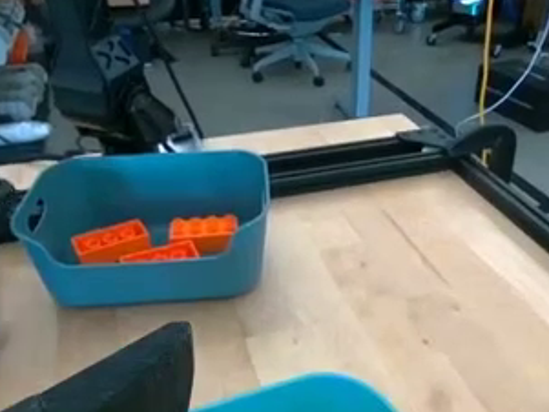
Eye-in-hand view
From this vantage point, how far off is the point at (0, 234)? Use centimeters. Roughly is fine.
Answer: Its depth is about 59 cm.
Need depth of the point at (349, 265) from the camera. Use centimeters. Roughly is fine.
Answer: Depth: 54 cm.
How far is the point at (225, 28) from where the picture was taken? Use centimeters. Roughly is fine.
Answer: Estimated at 445 cm.
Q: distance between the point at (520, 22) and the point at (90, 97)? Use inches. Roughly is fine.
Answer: Close to 180 in.
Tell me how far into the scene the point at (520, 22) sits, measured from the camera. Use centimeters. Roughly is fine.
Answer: The depth is 443 cm.
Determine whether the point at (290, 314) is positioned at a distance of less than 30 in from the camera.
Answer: yes
